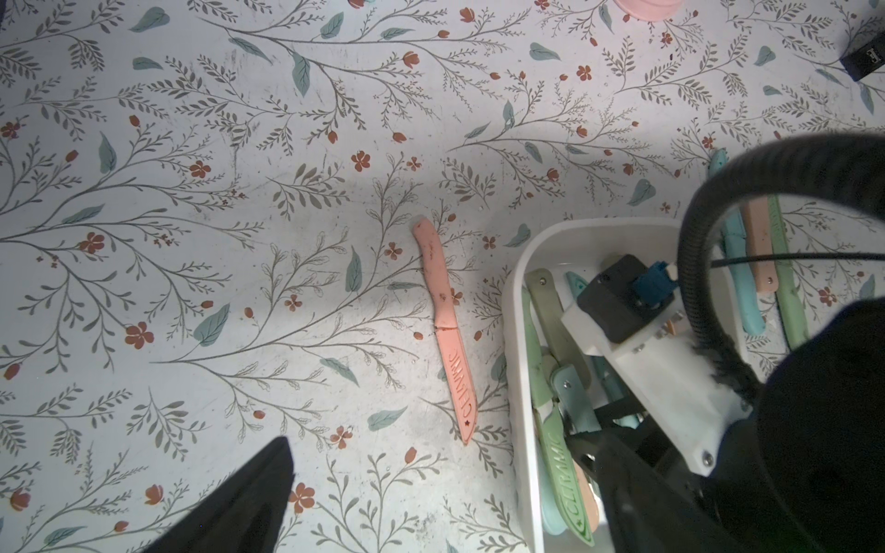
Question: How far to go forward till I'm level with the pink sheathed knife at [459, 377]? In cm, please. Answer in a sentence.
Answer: The along-axis distance from the fingertips to the pink sheathed knife works out to 12 cm.

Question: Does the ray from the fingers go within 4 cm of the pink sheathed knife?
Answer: no

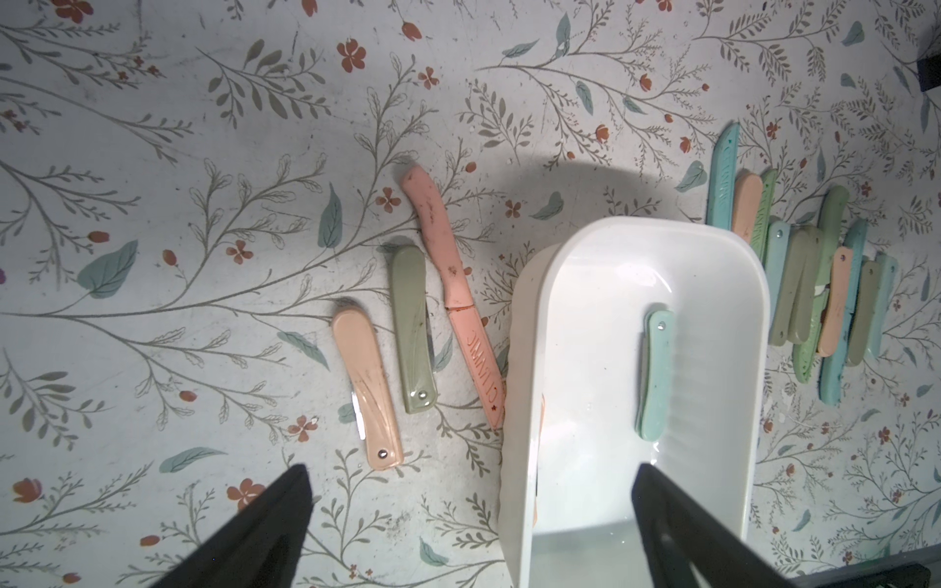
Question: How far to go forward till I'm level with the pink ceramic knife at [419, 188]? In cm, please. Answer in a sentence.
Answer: The along-axis distance from the fingertips to the pink ceramic knife works out to 14 cm.

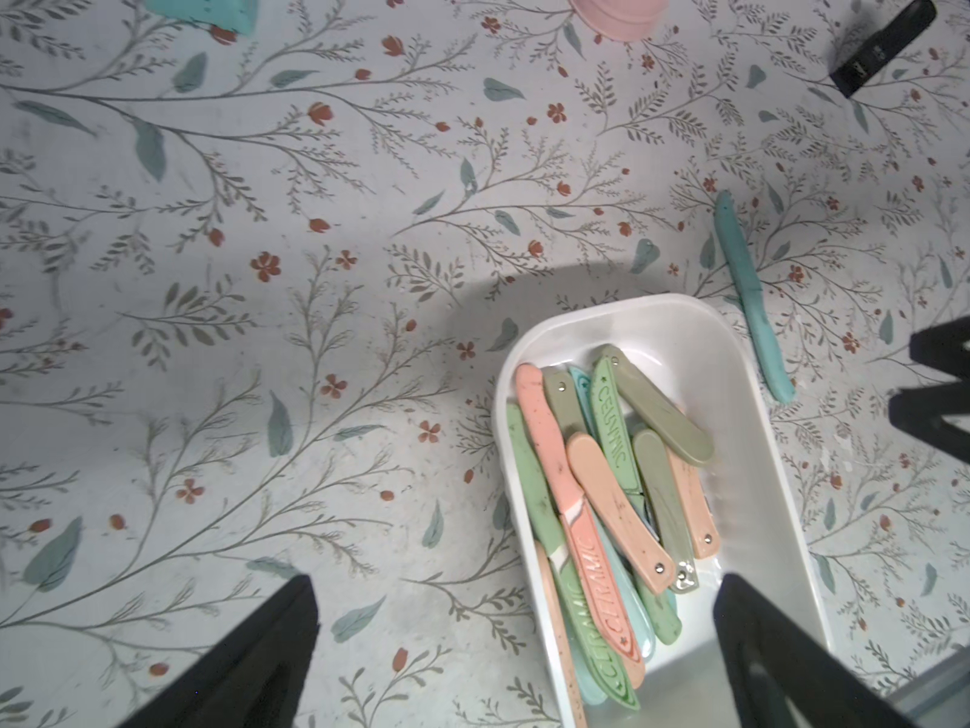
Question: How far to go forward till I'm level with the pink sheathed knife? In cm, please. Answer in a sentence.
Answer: The along-axis distance from the fingertips to the pink sheathed knife works out to 11 cm.

